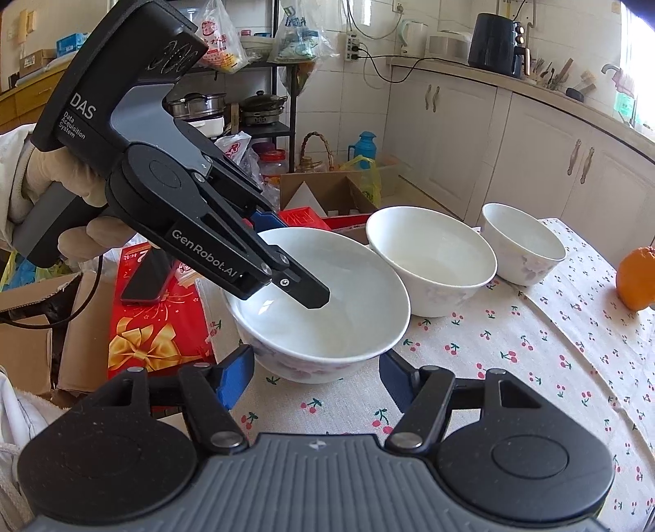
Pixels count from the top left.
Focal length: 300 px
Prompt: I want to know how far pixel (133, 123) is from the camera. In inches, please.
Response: 4.5in

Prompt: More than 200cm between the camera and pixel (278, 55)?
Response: no

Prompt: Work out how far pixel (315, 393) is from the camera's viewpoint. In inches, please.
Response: 7.3in

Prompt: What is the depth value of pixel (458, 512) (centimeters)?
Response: 3.6cm

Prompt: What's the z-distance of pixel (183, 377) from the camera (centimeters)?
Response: 8.2cm

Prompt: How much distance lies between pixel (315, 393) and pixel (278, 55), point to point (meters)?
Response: 1.240m

